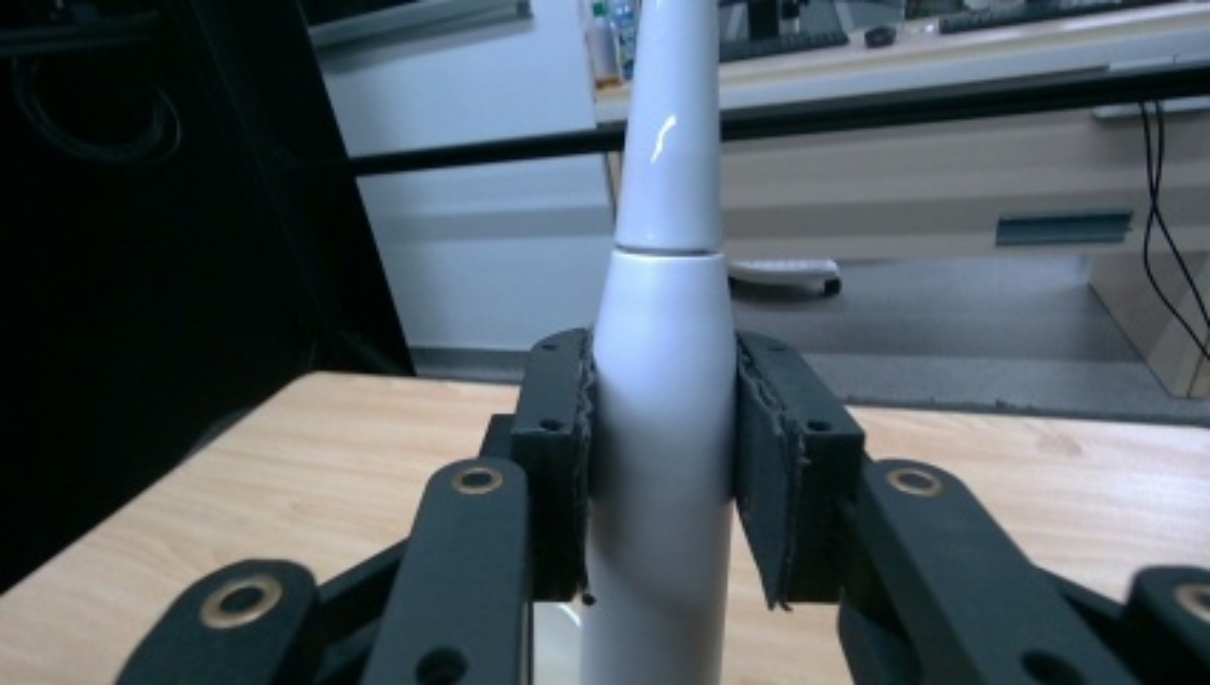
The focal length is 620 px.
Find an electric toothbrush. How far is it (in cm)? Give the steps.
Position in the image: (663, 472)
Opposite edges: (596, 340), (735, 345)
Apparent size = √((735 - 596)² + (345 - 340)²) = 139 px
Physical size ≈ 2.1 cm
Depth = focal length × physical size / apparent size = 620 × 2.1 / 139 = 9.4 cm
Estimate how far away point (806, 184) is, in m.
1.266
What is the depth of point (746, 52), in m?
1.478
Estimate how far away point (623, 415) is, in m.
0.091
